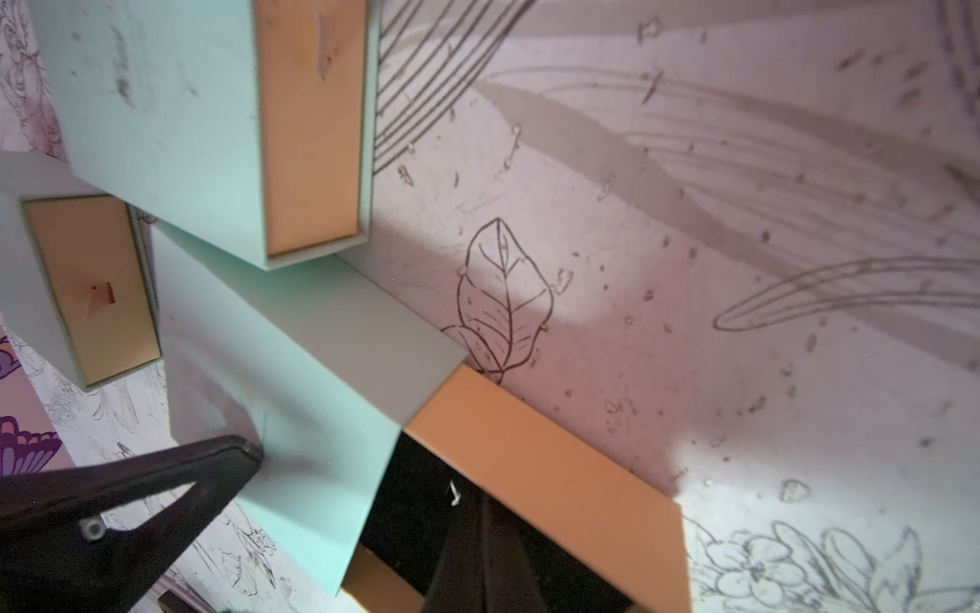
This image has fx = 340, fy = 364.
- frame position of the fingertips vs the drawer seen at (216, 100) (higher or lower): lower
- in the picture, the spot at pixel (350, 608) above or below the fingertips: below
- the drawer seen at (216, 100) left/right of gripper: left
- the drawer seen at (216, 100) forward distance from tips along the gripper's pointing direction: 2 centimetres
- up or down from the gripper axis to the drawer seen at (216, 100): up
